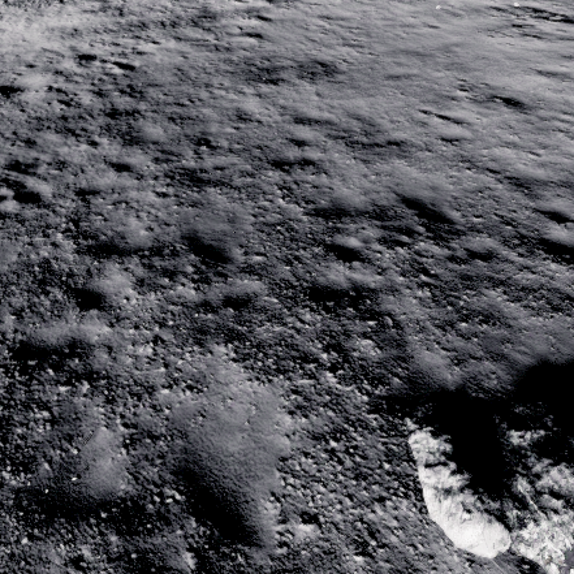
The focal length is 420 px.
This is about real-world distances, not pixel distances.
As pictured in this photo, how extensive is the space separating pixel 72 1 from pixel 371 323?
23.9 meters

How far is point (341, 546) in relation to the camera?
4204mm

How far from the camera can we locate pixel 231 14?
17562mm

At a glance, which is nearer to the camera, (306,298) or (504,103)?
(306,298)

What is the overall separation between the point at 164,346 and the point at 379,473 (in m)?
3.29

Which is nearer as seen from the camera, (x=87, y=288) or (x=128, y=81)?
(x=87, y=288)

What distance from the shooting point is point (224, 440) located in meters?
5.08

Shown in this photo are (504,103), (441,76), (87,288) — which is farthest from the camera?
(441,76)

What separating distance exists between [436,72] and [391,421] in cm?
1151

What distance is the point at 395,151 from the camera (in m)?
9.30

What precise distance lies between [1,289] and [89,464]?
3.71 metres

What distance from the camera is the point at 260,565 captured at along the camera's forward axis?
4.21m

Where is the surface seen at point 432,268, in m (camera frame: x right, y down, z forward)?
(2.43, -0.31, 6.65)

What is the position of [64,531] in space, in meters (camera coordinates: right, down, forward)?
(-2.17, 2.41, 4.67)

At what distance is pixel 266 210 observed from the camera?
8.15 metres

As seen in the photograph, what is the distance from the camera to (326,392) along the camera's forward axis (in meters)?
5.32

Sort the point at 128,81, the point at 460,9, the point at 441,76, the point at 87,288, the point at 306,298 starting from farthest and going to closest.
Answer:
the point at 460,9, the point at 128,81, the point at 441,76, the point at 87,288, the point at 306,298

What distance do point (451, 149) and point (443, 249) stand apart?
3.61m

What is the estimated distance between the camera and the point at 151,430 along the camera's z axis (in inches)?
208

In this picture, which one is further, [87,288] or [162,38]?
[162,38]

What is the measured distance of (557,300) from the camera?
5.93m

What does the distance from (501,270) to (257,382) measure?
4.25 meters

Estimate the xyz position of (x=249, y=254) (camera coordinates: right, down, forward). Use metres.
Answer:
(-0.61, -0.59, 7.29)
